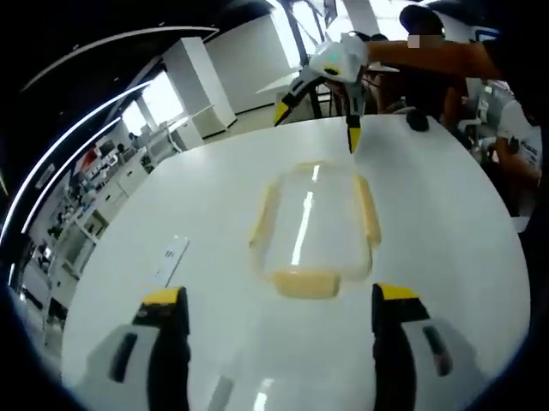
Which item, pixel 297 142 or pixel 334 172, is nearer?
pixel 334 172

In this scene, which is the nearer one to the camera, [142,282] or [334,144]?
[142,282]

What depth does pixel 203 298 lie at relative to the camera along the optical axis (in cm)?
19.8

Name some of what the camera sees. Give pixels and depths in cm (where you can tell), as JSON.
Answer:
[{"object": "storage box", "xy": [316, 226], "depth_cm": 23.1}, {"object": "white bench", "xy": [455, 223]}]

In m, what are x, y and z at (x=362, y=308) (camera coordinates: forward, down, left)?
(0.140, 0.101, -0.082)

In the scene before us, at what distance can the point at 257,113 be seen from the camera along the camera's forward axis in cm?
405.0

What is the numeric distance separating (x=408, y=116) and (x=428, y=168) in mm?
216

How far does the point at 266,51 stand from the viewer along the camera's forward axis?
10.570 feet

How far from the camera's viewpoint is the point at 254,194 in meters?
0.323

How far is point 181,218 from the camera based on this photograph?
13.54 inches

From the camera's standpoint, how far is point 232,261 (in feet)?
0.753

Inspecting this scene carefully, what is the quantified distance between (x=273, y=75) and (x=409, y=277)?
15.837ft

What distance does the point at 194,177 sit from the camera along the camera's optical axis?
473mm

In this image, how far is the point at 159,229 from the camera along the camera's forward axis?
0.345 meters

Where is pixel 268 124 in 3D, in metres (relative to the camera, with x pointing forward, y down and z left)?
(3.055, -1.458, 0.170)

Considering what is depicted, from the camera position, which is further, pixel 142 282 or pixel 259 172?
pixel 259 172

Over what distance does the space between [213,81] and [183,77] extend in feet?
2.487

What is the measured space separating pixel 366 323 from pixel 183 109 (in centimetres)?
554.5
